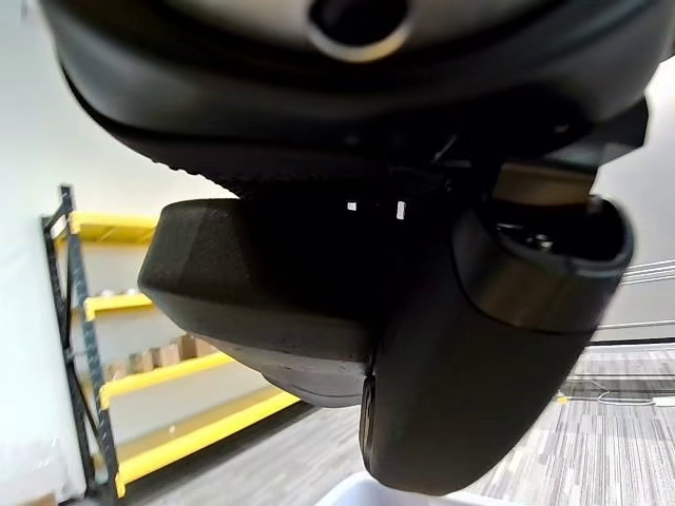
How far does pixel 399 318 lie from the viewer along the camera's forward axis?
0.260ft

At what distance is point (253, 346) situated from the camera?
0.330ft

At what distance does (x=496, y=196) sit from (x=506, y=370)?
0.116 ft

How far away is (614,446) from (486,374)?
159.8 cm

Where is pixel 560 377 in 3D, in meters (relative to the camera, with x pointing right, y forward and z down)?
(0.046, 0.071, 0.024)

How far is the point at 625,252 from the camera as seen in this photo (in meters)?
0.060

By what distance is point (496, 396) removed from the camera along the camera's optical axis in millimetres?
72

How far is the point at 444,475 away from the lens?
9.4cm

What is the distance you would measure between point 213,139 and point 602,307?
0.081 m

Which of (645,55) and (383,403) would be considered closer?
(645,55)

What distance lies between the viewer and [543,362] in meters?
0.065

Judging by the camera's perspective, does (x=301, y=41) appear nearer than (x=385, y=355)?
Yes

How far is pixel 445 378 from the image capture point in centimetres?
7.2

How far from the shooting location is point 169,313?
107 mm

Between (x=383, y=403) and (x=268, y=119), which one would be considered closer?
(x=268, y=119)

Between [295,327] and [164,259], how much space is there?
43 millimetres

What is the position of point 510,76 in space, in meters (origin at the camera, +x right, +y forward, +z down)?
(0.023, 0.046, -0.028)

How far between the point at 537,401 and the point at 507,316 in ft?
0.093

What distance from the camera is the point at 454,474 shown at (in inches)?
3.75

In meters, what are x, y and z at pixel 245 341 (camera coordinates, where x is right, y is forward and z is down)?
(-0.032, 0.098, 0.022)

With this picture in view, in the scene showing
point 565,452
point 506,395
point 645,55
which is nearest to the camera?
point 645,55

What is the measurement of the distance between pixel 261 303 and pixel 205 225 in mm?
27

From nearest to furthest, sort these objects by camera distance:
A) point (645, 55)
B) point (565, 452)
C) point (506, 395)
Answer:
1. point (645, 55)
2. point (506, 395)
3. point (565, 452)
